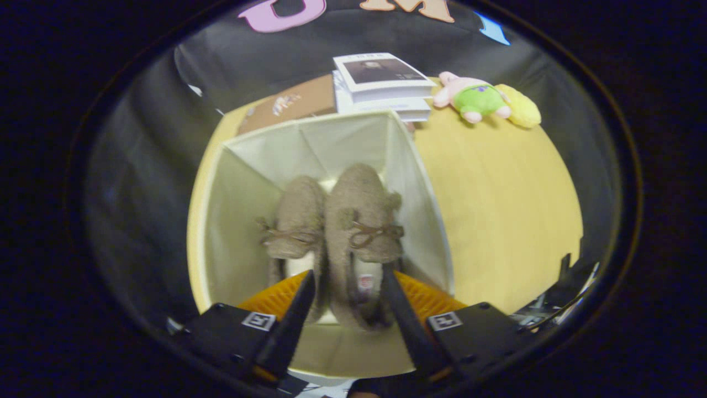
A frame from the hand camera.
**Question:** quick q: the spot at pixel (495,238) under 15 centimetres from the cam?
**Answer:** No.

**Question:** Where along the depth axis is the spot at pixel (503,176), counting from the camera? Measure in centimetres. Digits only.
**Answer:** 28

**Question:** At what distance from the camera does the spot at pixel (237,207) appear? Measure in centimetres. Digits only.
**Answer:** 18

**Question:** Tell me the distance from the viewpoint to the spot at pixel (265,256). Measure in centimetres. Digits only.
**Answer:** 21

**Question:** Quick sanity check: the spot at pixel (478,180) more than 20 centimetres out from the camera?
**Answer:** Yes.

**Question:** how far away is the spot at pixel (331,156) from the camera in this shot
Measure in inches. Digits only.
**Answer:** 9

